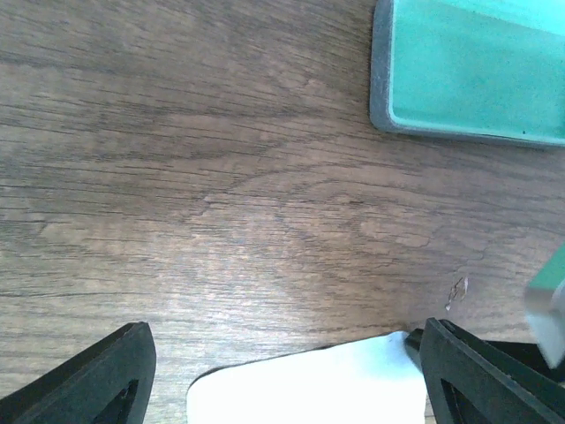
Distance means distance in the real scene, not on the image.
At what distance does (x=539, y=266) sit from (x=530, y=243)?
0.79 inches

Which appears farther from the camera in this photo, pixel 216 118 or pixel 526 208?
pixel 526 208

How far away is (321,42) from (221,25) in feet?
0.155

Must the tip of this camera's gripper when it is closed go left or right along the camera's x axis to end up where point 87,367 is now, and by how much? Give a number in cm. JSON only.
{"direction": "left", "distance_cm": 3.9}

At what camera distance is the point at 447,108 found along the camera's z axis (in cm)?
19.1

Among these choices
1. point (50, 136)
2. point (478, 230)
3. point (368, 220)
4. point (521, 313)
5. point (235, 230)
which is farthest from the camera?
point (521, 313)

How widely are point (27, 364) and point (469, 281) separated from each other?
0.742ft

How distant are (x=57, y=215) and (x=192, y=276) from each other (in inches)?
2.25

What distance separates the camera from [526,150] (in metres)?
0.216

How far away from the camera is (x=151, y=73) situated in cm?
13.8

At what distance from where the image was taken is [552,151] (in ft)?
0.736

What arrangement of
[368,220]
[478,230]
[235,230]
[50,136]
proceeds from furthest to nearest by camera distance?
1. [478,230]
2. [368,220]
3. [235,230]
4. [50,136]

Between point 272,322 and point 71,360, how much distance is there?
0.107m

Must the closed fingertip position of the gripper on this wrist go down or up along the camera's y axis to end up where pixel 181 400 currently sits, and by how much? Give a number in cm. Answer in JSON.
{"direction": "down", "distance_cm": 4.9}

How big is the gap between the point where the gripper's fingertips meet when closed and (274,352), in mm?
81

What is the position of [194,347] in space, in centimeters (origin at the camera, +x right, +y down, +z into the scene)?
(-4.1, 6.0, 15.5)

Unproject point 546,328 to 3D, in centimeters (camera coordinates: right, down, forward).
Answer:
(6.9, 3.0, 9.1)

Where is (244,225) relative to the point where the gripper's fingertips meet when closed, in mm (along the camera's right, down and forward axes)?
(-19, -30, 62)

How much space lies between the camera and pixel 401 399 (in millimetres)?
200

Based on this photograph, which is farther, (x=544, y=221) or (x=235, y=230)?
(x=544, y=221)

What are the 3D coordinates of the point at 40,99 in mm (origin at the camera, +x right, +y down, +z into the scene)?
(-90, -42, 125)

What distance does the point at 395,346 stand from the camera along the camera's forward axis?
195 mm

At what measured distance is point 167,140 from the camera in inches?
5.60

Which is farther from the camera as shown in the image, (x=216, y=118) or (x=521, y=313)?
(x=521, y=313)

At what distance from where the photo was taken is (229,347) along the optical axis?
0.527 feet

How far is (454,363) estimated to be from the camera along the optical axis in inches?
3.02

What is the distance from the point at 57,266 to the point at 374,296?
14.8cm
